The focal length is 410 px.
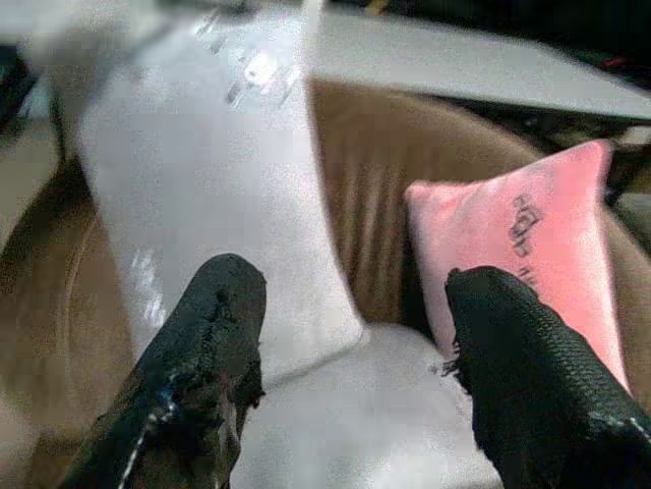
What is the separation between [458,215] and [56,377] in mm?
504

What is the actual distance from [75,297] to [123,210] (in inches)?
4.42

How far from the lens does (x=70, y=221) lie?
450 mm

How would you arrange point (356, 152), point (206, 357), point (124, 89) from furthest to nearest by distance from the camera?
1. point (356, 152)
2. point (124, 89)
3. point (206, 357)

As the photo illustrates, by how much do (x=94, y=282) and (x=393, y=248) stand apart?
42.7cm

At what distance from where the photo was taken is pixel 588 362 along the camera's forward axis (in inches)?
2.55

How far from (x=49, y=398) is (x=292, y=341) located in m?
0.286

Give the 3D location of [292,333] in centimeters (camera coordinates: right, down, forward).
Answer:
(-3.6, 10.6, 47.7)

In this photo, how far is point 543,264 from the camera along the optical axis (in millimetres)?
438

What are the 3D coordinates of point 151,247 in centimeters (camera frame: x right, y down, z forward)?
(-17.7, 0.6, 42.5)

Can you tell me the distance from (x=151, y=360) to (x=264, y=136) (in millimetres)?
400

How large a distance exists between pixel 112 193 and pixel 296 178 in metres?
0.193

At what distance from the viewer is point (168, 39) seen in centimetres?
41.3

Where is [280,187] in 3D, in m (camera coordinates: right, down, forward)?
(-0.047, -0.057, 0.447)

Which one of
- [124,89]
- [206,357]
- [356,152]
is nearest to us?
[206,357]

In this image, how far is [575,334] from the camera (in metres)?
0.075

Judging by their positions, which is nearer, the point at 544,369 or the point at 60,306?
the point at 544,369

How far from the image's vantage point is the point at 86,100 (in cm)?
41.9

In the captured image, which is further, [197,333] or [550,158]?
[550,158]

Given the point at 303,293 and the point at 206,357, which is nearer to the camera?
the point at 206,357

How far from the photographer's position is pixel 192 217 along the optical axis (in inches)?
16.48

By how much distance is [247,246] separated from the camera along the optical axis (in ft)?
1.427

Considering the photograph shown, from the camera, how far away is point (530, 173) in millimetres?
453
